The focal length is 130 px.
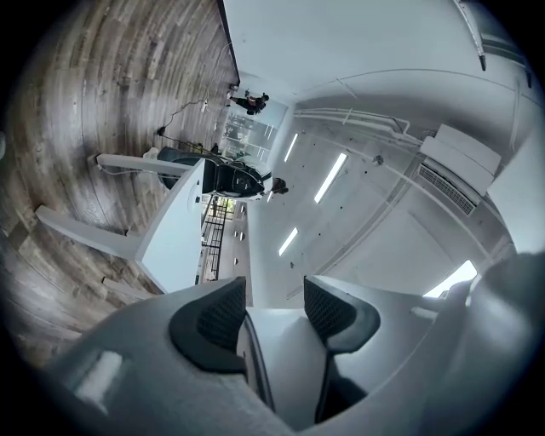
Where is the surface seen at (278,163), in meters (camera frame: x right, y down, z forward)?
(0.214, -2.671, 6.337)

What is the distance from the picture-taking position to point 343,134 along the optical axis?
3.340 meters

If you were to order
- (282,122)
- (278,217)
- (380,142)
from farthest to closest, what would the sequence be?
(278,217) > (282,122) > (380,142)

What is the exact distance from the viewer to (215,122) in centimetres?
319.1

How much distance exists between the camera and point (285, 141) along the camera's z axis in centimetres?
567.0

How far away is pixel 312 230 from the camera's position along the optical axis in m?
3.969

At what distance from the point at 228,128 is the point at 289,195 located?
13.862 feet

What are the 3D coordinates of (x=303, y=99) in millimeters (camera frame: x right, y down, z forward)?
(1070, -4177, 3637)

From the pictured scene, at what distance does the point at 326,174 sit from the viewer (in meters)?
3.874

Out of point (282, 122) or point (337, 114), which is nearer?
point (337, 114)

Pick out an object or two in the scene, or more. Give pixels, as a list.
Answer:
- kettle (284, 358)

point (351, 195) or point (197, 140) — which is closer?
point (197, 140)

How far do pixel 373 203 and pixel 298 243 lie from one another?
111.88 inches

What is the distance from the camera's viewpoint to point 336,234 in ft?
9.951

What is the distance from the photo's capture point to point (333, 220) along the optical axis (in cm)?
324.5

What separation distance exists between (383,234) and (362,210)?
0.788m

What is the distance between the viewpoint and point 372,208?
88.59 inches

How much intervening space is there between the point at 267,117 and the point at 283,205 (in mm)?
4233
